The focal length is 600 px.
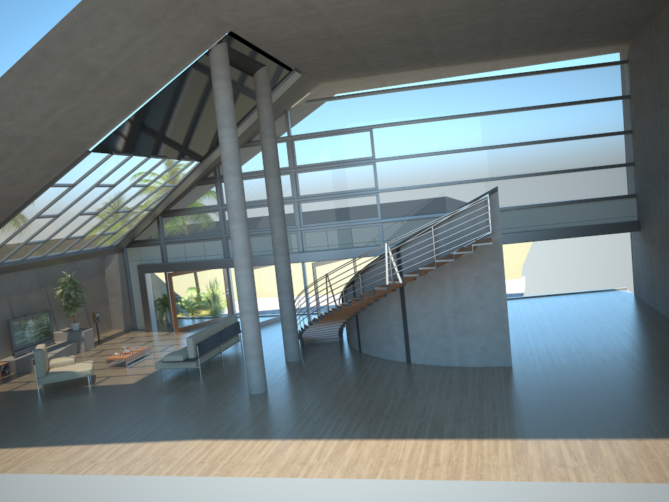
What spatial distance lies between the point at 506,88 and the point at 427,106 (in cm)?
225

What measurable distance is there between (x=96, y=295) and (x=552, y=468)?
1694 cm

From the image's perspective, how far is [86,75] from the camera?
987cm

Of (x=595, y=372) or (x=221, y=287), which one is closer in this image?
(x=595, y=372)

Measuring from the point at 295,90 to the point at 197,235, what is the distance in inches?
226

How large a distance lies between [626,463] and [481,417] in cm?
240

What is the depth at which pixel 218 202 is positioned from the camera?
18.7 metres

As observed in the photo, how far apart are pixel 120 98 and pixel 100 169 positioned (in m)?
2.83

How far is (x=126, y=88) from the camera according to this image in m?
11.0

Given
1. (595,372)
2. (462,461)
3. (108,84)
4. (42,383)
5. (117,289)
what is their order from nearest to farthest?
1. (462,461)
2. (108,84)
3. (595,372)
4. (42,383)
5. (117,289)

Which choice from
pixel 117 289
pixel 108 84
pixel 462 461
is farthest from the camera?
pixel 117 289

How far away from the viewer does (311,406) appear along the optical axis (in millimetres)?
10940

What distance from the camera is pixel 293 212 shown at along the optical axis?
59.4ft

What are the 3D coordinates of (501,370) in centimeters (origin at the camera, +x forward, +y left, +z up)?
(1193, -333, -238)

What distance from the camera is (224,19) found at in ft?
35.2

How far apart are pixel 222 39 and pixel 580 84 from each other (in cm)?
1048

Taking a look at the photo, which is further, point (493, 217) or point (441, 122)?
point (441, 122)

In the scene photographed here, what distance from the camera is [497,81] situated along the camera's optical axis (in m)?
16.9

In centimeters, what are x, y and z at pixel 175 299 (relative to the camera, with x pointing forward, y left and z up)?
(1937, 517, -159)

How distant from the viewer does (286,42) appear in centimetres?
1269

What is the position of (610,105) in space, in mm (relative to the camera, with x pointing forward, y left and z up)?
(16766, -7732, 4068)

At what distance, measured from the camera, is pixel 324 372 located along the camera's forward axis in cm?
1304

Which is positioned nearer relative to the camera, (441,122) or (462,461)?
(462,461)
